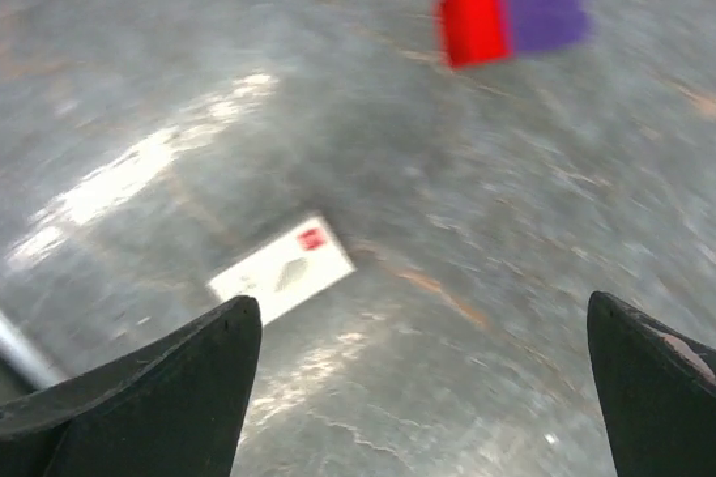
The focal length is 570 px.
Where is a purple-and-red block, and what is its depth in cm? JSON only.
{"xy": [510, 16], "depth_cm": 23.5}
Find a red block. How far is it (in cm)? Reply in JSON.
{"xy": [471, 9], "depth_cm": 23.1}
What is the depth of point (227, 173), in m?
0.250
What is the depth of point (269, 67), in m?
0.246
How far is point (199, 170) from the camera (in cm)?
24.7
